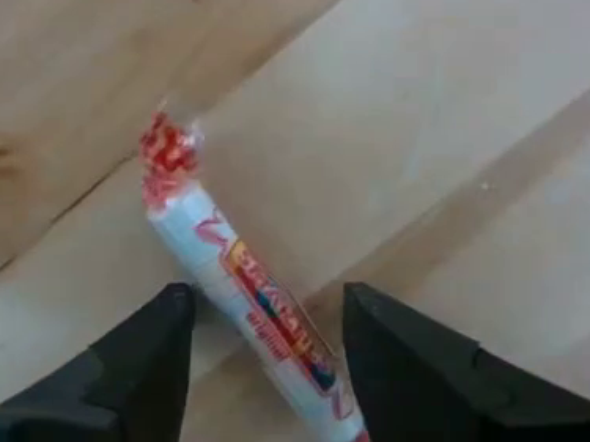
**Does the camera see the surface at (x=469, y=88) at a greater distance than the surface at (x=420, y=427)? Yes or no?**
Yes

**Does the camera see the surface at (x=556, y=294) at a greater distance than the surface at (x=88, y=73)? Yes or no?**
Yes

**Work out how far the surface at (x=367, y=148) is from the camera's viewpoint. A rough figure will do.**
102 mm

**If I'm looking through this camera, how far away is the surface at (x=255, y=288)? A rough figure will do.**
99 mm

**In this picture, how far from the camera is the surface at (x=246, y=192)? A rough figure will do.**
101 mm

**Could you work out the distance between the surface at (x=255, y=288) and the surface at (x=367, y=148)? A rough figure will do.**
35 mm

